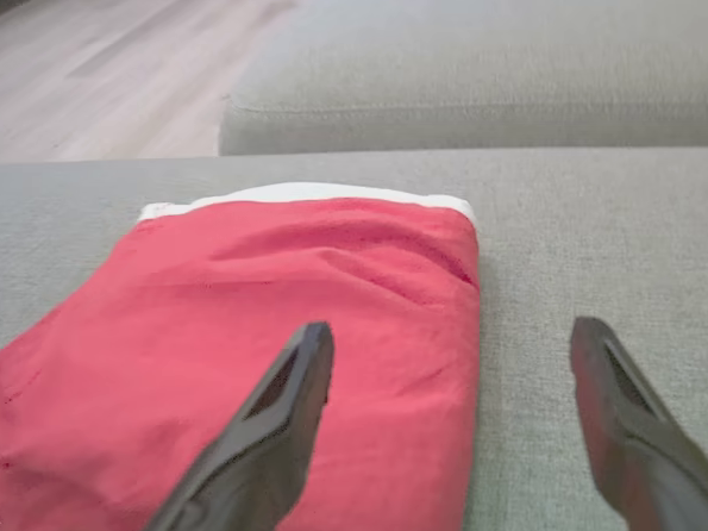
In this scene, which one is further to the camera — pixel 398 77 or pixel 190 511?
pixel 398 77

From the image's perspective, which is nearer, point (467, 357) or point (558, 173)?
point (467, 357)

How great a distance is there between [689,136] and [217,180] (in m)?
0.362

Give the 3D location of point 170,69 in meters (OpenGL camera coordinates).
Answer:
(-0.482, 0.522, -1.681)

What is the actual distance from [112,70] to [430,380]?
180.5cm

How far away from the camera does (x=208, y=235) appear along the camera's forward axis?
0.774ft

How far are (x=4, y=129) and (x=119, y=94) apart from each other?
276 mm

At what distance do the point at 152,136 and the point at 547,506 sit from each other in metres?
1.350

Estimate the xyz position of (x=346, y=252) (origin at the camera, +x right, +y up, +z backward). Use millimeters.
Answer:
(-2, 4, -215)

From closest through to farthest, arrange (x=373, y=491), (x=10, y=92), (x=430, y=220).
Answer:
(x=373, y=491) < (x=430, y=220) < (x=10, y=92)

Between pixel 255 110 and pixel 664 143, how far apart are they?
1.187ft

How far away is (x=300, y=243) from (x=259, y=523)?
15.2cm

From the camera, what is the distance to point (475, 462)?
188 mm

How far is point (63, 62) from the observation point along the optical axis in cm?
188.0

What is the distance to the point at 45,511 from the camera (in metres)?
0.173

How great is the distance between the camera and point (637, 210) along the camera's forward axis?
0.281 meters

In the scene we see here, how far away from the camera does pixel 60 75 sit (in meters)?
1.801

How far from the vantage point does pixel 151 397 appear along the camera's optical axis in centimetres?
16.6

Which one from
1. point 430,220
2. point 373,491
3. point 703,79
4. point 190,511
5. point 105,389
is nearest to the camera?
point 190,511

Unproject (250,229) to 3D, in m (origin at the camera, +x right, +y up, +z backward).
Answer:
(-0.038, 0.013, -0.228)

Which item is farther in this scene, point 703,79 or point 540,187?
point 703,79

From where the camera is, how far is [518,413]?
0.650 feet

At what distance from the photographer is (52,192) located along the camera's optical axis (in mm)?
408
